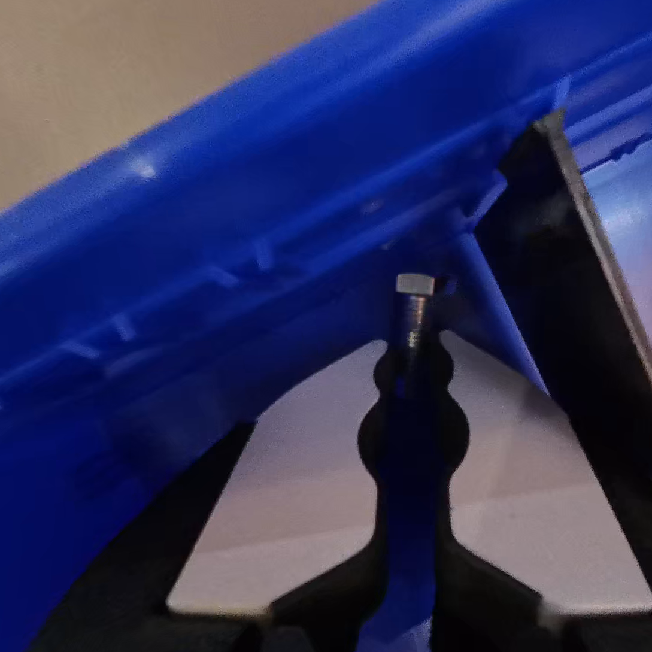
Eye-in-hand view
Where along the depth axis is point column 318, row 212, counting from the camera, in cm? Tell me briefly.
Depth: 6.9 centimeters.
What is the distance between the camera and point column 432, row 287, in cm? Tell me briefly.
Somewhere near 12.8 centimeters.
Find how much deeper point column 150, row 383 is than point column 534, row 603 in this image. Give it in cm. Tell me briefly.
About 8.4 centimeters further away.
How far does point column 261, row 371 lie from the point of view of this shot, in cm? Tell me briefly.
15.3 centimeters.
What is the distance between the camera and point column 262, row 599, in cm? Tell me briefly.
Roughly 6.3 centimeters.
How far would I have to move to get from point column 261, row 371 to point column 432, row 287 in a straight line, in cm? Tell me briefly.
Somewhere around 5.9 centimeters.
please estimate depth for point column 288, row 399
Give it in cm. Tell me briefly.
Depth: 10.4 centimeters.
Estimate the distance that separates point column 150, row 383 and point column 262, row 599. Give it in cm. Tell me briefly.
Straight line: 8.8 centimeters.
